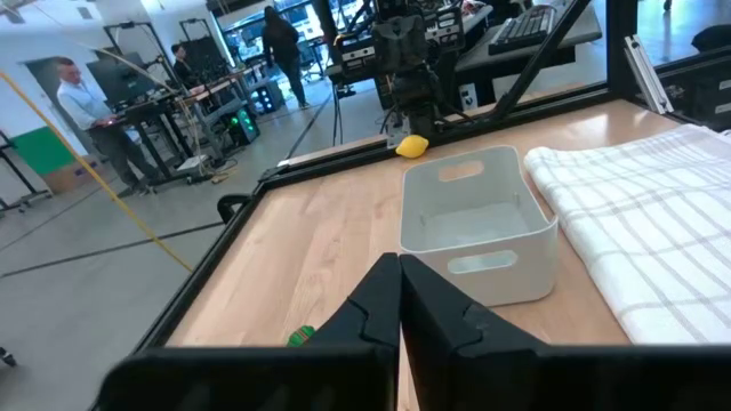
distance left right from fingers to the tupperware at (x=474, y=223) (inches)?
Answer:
Right 4.9 inches.
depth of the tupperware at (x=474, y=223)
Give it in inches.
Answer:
18.7 inches.
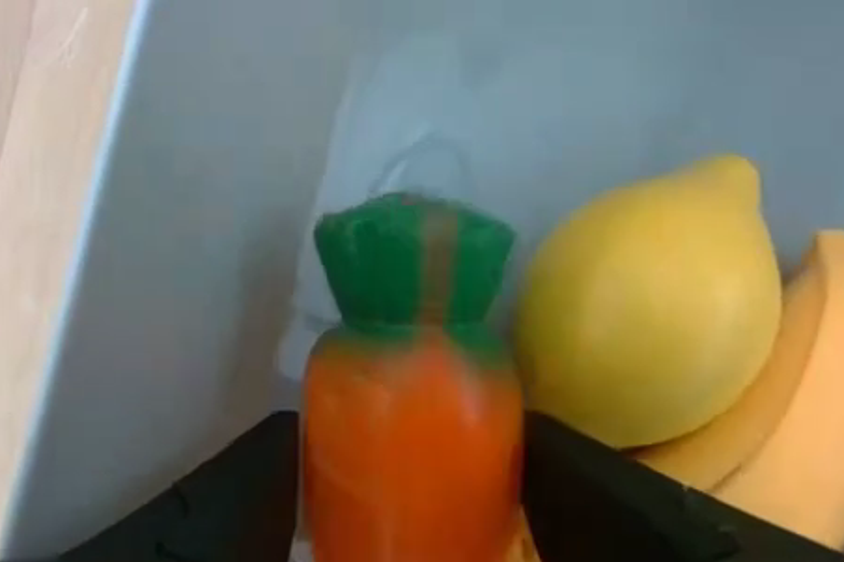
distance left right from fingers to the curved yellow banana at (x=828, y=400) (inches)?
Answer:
Right 2.8 inches.
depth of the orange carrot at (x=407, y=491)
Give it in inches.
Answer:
3.4 inches.
